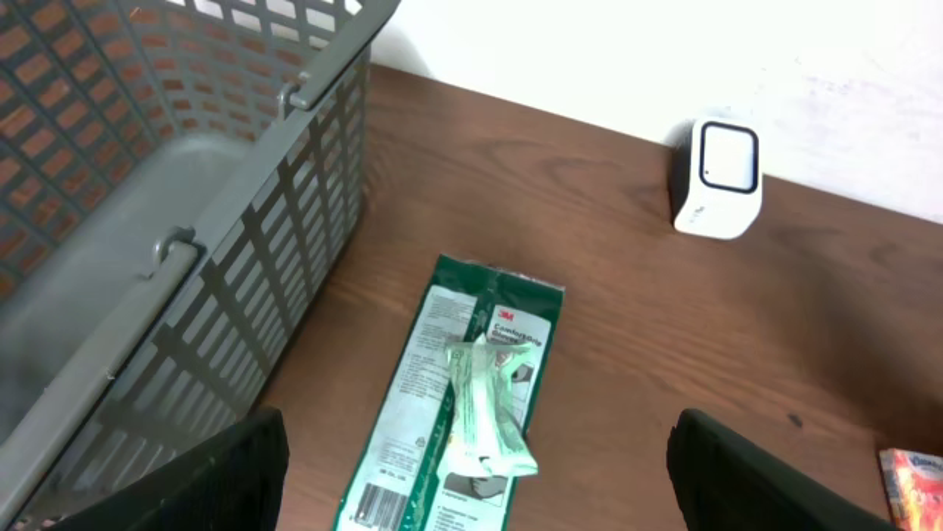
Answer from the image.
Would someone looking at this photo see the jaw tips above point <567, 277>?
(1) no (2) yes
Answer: 1
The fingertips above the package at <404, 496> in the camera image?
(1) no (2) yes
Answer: 2
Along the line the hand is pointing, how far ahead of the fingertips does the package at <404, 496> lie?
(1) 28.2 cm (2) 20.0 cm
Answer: 2
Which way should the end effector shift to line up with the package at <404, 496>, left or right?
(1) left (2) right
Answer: 1
